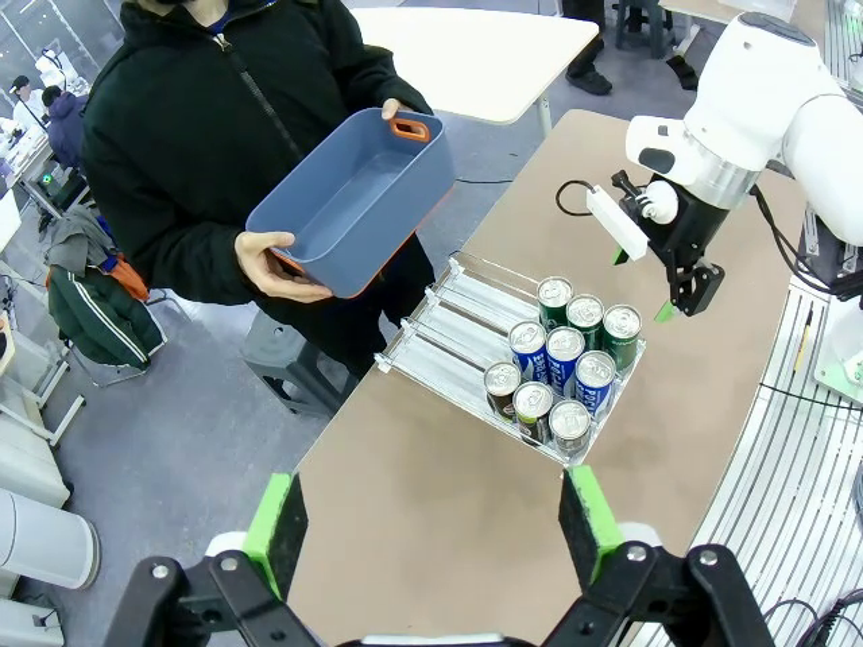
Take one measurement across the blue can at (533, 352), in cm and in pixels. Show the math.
Physical size: about 4.3 cm
Edge pixels: (513, 353), (545, 352)
Size in the image = sqrt((545 - 513)^2 + (353 - 352)^2) = 32 px
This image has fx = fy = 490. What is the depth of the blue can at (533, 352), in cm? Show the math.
Depth = focal length * physical size / size in the image = 490 * 4.3 / 32 = 65.8 cm
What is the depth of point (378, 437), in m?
0.782
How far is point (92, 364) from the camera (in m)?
2.411
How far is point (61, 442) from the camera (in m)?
2.188
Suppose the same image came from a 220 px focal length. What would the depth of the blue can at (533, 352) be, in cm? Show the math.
Depth = focal length * physical size / size in the image = 220 * 4.3 / 32 = 29.6 cm
